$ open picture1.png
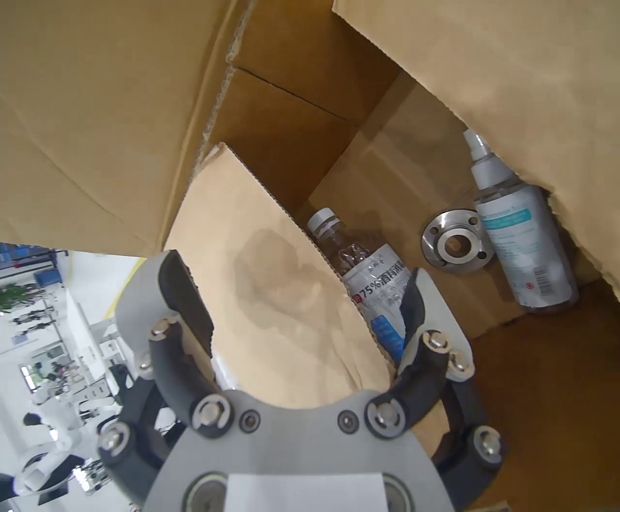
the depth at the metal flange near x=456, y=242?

approximately 7.6 in

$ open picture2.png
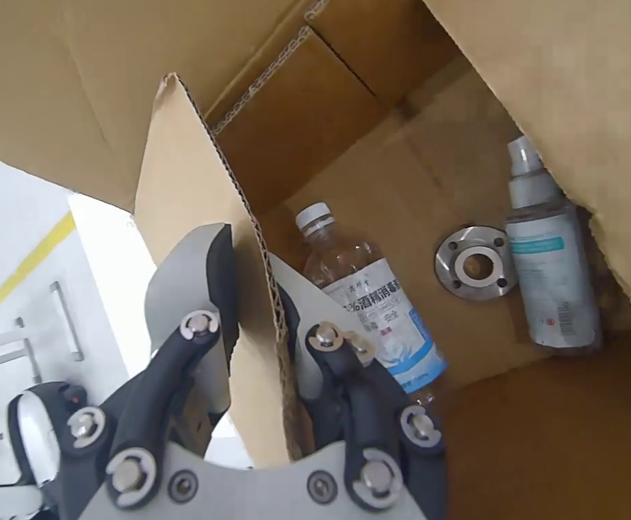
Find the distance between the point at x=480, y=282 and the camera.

approximately 9.1 in

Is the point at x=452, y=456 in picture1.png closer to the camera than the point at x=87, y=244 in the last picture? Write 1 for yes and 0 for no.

1

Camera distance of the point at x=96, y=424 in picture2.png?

approximately 2.4 in

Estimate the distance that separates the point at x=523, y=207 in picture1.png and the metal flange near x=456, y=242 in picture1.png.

approximately 2.4 in

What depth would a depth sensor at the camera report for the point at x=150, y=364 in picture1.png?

approximately 3.0 in

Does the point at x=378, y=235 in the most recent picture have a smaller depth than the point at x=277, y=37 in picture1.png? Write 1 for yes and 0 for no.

0

